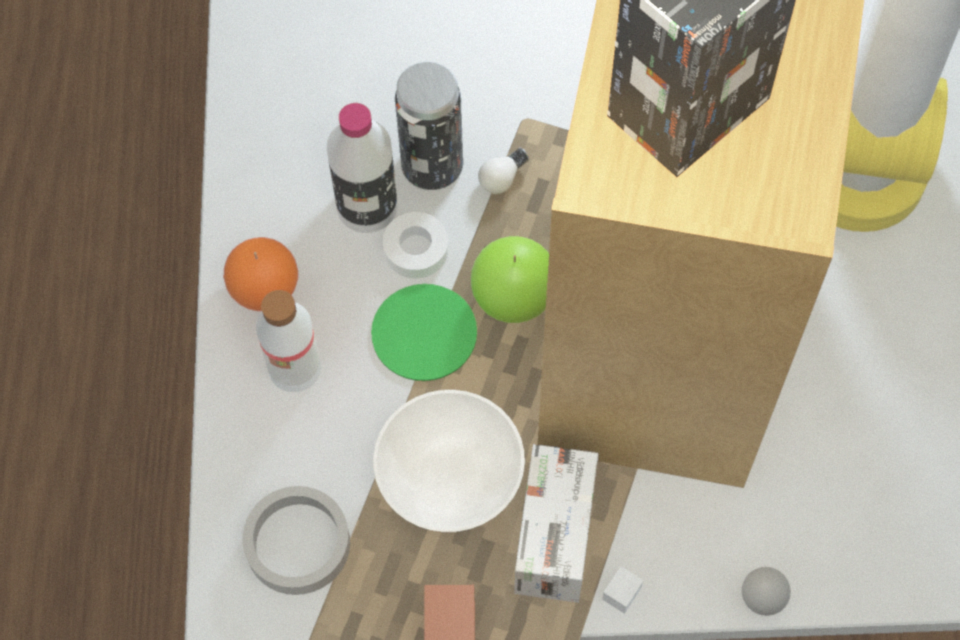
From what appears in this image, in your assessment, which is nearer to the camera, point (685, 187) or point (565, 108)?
point (685, 187)

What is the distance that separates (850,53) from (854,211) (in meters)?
0.447

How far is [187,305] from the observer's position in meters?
2.559

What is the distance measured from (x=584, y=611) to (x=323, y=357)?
347 mm

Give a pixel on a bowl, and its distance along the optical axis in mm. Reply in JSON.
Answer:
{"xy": [448, 460], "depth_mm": 1581}

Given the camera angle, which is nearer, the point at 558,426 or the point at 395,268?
the point at 558,426

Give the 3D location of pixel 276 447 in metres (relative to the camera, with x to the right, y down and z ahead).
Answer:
(-0.189, 0.119, 1.593)

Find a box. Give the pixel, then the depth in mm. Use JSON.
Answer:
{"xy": [555, 523], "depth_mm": 1485}

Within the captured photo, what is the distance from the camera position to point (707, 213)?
1.172 meters

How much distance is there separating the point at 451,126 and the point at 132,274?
1096 millimetres

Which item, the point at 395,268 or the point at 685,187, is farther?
the point at 395,268

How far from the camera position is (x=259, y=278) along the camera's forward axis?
160.0cm

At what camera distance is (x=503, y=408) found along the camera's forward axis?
1607 millimetres

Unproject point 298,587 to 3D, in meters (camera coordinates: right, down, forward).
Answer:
(-0.160, 0.236, 1.511)

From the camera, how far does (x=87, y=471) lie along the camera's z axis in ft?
8.027

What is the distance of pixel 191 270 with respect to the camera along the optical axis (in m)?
2.584

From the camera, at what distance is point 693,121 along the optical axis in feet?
3.694

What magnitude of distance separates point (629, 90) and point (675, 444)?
0.450 m

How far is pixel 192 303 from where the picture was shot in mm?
2560
